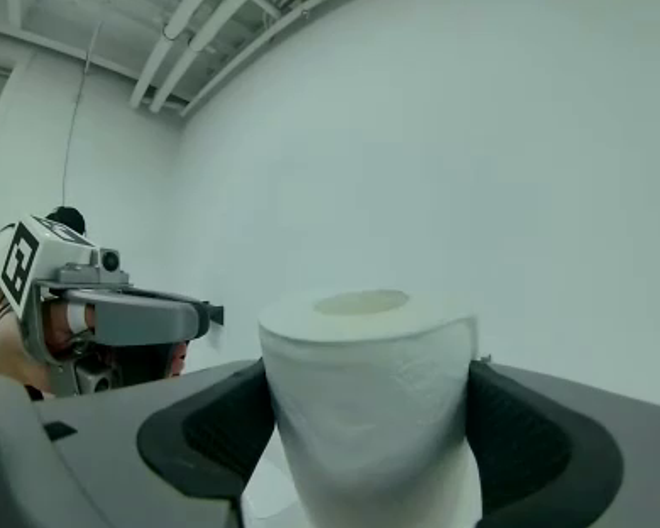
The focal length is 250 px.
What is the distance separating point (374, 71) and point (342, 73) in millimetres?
158

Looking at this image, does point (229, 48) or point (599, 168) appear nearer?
point (599, 168)

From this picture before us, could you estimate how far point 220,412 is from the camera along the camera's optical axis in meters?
0.079

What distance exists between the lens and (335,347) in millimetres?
81

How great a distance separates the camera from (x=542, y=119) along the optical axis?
416mm

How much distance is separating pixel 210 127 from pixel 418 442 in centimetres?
198.6

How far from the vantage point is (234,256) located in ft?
3.876

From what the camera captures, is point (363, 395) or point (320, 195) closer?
point (363, 395)

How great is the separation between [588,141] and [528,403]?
2.162 ft

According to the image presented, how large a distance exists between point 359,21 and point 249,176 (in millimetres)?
856

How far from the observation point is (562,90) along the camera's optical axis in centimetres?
37.3

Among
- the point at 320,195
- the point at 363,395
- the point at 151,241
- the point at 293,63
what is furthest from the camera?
the point at 151,241

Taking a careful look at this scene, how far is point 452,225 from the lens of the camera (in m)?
0.566

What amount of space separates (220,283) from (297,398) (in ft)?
4.204

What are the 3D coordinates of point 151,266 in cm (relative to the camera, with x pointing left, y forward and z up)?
(142.9, 188.1, -4.7)

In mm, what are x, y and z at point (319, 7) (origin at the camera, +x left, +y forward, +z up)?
(106, 964, 1331)

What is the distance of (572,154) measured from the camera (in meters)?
0.379

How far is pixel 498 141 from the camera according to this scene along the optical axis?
0.489 m

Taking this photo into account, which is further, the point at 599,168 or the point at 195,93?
the point at 195,93

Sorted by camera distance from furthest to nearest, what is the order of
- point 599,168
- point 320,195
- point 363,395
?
point 320,195
point 599,168
point 363,395

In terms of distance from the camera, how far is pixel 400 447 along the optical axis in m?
0.085

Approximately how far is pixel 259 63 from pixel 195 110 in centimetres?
96.4

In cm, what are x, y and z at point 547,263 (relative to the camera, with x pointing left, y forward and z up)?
(-45.6, 42.7, -1.0)
